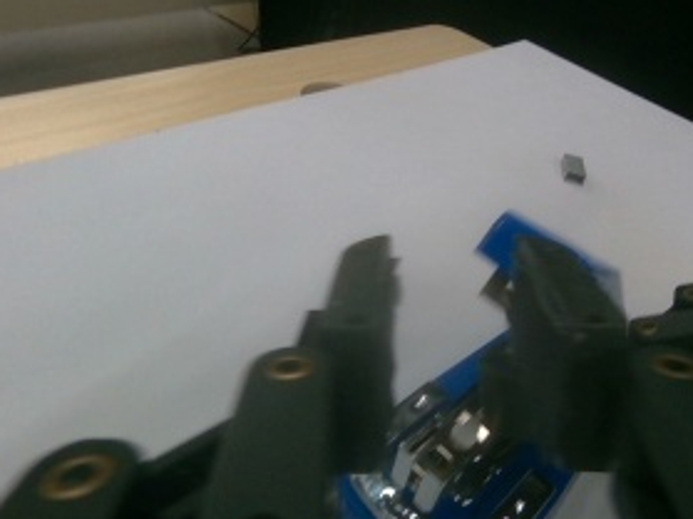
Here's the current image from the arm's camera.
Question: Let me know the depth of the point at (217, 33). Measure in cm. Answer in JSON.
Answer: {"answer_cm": 153.6}

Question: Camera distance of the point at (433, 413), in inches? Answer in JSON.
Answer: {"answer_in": 6.6}

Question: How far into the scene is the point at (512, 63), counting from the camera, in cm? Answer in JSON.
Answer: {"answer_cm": 47.4}

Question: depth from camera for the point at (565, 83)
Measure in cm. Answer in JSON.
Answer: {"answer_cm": 45.9}

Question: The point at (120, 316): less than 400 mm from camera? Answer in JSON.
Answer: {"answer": true}

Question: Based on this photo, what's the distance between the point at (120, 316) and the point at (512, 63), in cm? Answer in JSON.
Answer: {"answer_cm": 40.6}

